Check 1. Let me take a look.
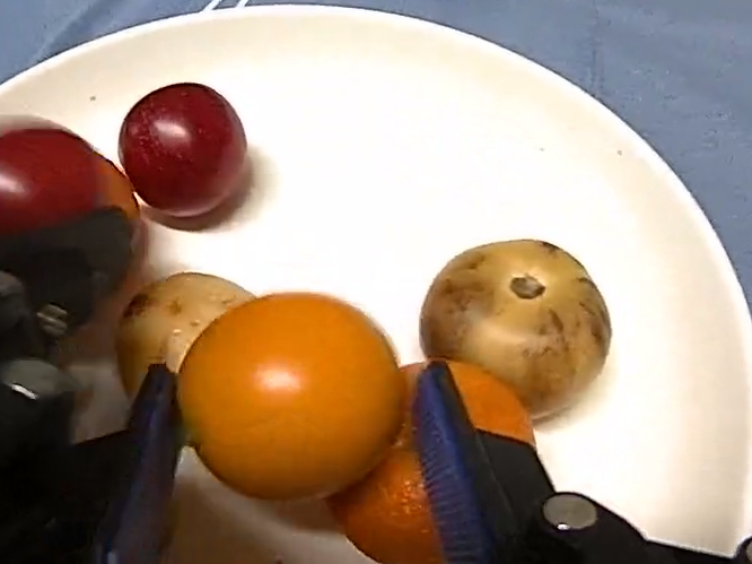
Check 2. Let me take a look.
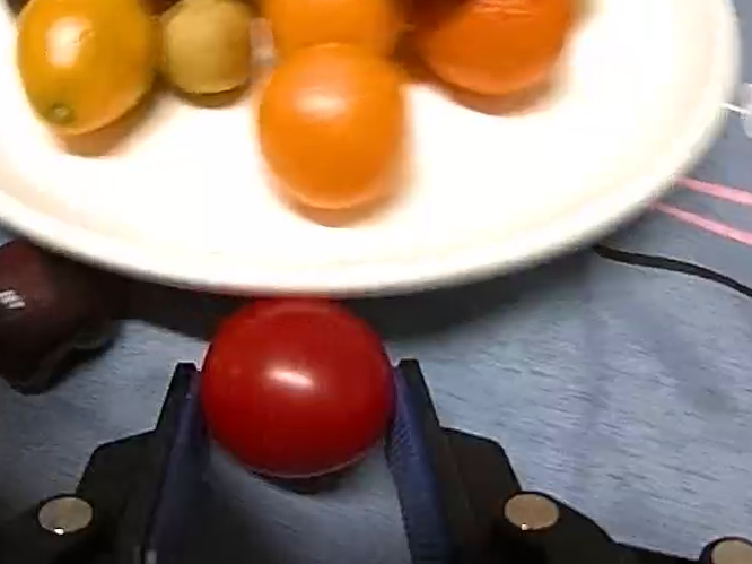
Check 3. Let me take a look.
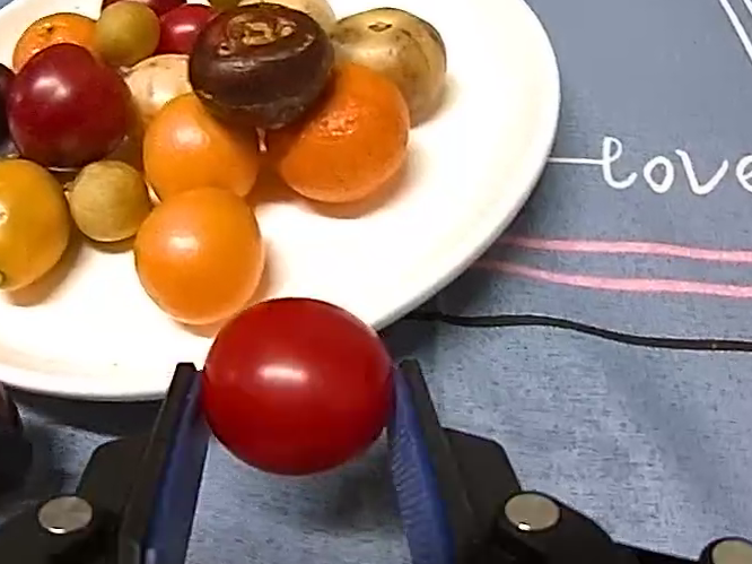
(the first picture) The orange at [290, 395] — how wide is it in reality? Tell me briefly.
Just about 3.4 centimeters.
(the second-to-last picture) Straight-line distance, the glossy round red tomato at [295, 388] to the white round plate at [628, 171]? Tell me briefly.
It's about 8.7 centimeters.
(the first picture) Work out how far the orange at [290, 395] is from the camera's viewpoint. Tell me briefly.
About 9.6 centimeters.
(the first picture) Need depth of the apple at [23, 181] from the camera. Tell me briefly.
Roughly 14.5 centimeters.
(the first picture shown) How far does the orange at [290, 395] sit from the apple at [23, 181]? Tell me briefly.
It comes to 8.4 centimeters.
